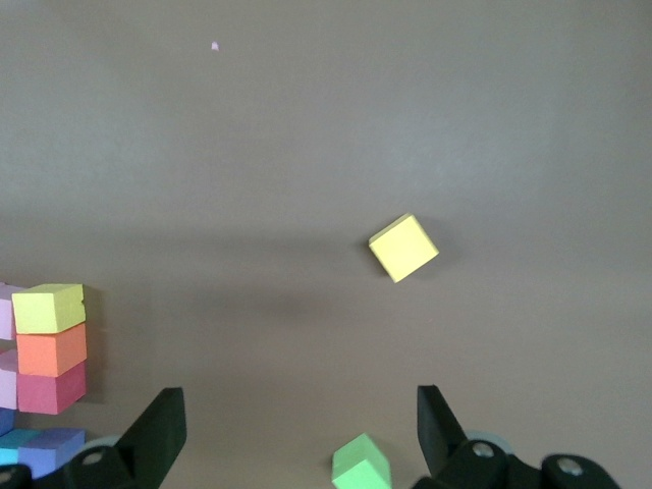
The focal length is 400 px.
- Hey, how wide's the yellow cube located at (401, 247) in centimetres? No need to be exact. Tell me briefly.
- I'd estimate 7 cm.
- Tell me which of the yellow cube located at (401, 247) and the purple cube located at (46, 452) sits nearer to the lens. Tell me briefly.
- Pretty sure it's the yellow cube.
- What's the camera depth reading for the orange cube located at (48, 356) in centimetres? No need to be exact. Tell me briefly.
- It's about 55 cm away.
